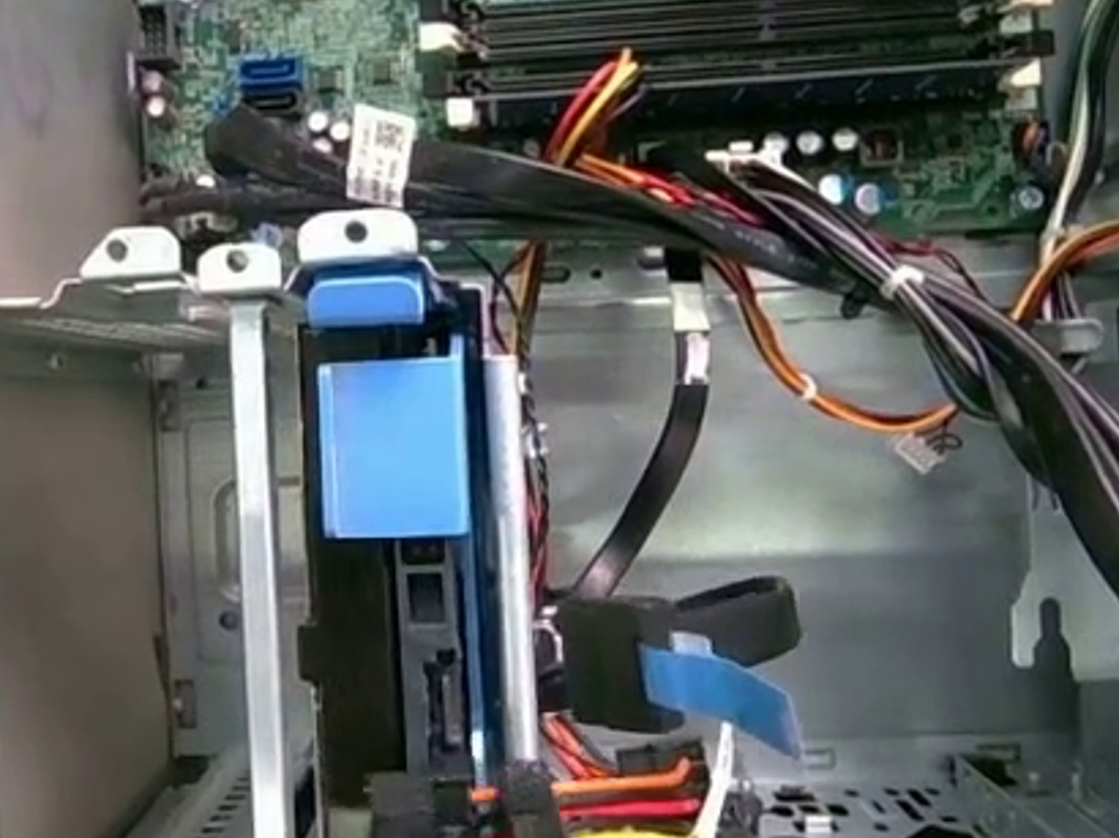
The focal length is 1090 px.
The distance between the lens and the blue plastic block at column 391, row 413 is 15.9 cm.
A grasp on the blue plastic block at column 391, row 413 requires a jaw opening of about 2.1 cm.
